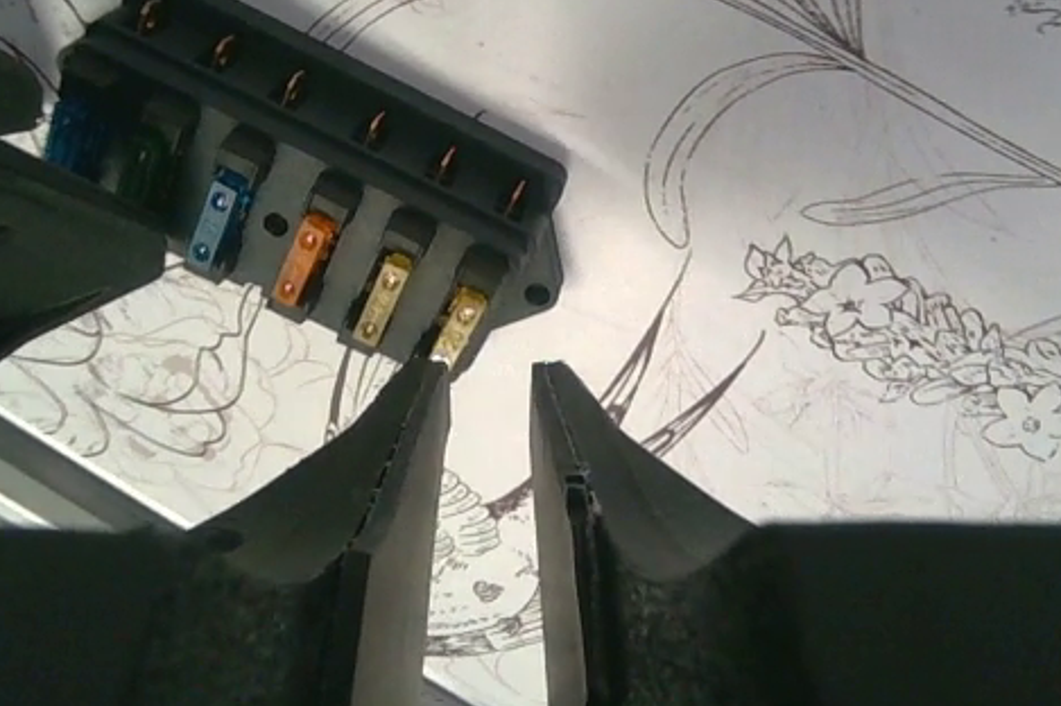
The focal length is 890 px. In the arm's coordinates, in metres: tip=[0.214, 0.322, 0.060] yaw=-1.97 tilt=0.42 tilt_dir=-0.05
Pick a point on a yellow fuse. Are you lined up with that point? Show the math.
Yellow fuse: at (394, 268)
Spot straight below the gripper: (487, 314)
Gap right in the image ≈ -0.018 m
Gap up in the image ≈ 0.009 m
Image right, in the arm's axes = (cos(yaw), sin(yaw)) = (cos(-1.97), sin(-1.97)) = (-0.389, -0.921)
Image up, in the arm's axes = (-sin(yaw), cos(yaw)) = (0.921, -0.389)
Move = gap right · image right + gap up · image up = -0.018 · (-0.389, -0.921) + 0.009 · (0.921, -0.389) = (0.015, 0.013) m
Target = tip + move = (0.214, 0.322) + (0.015, 0.013) = (0.229, 0.335) m
Distance to move = √(0.015² + 0.013²) = 0.01985 m
Lined up (within 0.02 m)? 0.01985 < 0.02, so yes
